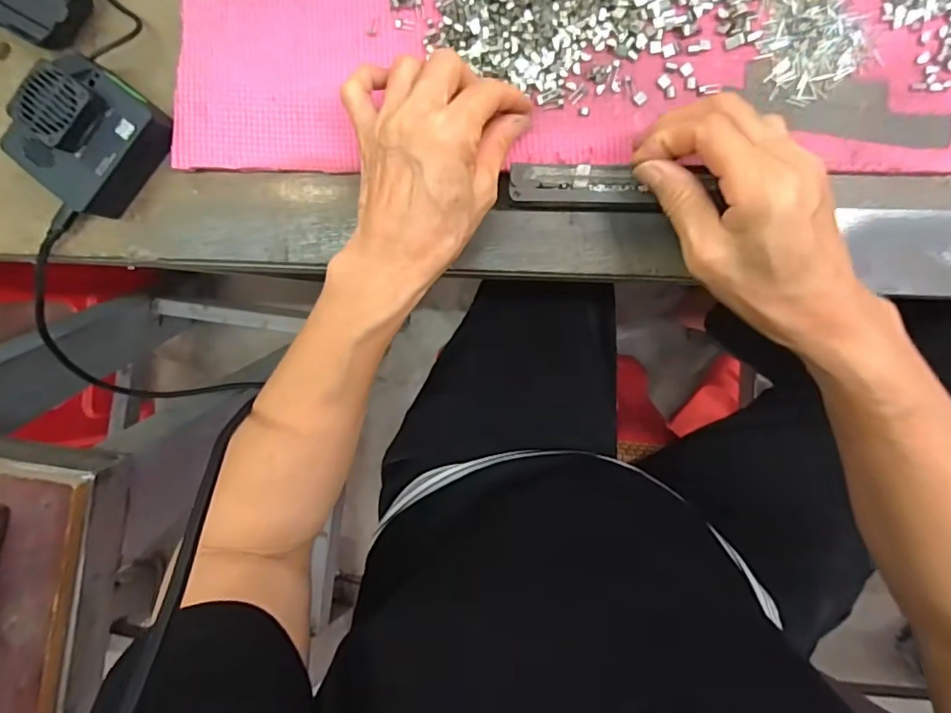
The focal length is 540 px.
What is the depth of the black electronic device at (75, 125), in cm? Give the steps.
Opposite edges: (18, 85), (147, 182)
True size ~ 10.1 cm
Size in pixels = sqrt((147 - 18)**2 + (182 - 85)**2) = 161 px
Depth = focal length * true size / size in pixels = 540 * 10.1 / 161 = 33.9 cm
